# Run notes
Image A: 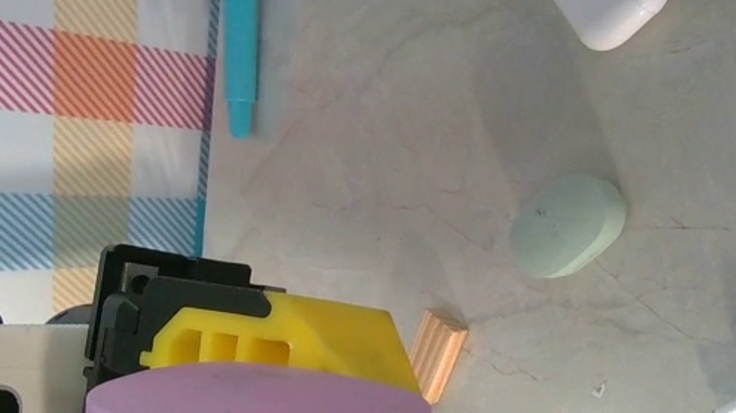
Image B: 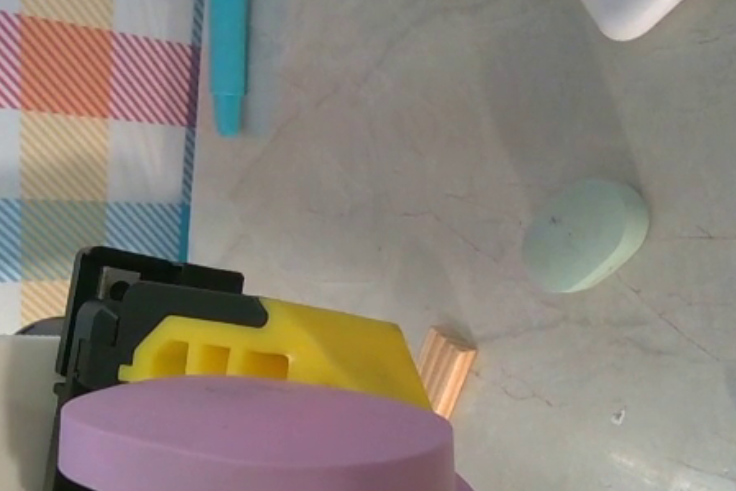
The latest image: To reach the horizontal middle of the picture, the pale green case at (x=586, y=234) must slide left.
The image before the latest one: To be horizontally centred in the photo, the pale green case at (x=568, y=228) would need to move left.
